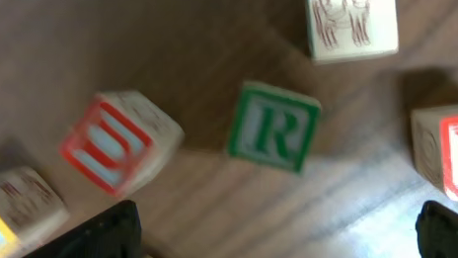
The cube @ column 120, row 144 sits 0.123 meters from the camera.
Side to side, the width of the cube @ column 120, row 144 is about 0.037 meters.
